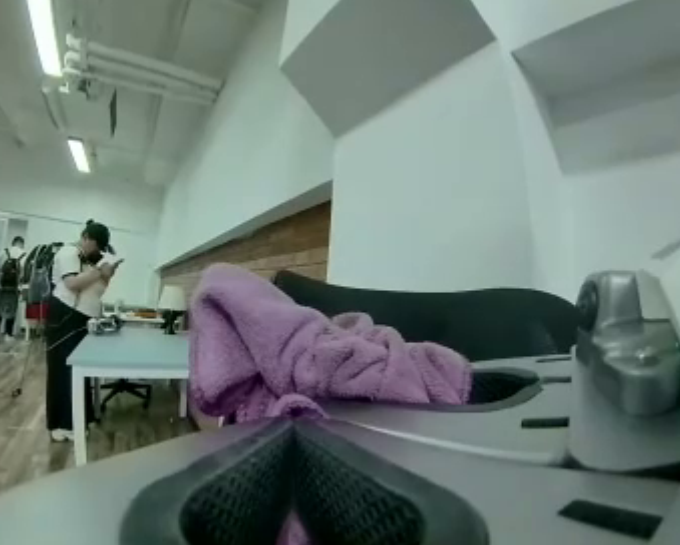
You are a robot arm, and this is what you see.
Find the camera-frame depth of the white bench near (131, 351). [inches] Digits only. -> 51.3
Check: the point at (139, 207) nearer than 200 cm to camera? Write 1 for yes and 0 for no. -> 0
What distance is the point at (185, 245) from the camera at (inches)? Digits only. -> 92.2
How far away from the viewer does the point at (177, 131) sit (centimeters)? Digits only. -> 301.3
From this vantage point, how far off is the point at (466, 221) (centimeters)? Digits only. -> 42.7
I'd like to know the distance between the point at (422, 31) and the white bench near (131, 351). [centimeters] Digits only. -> 171.3
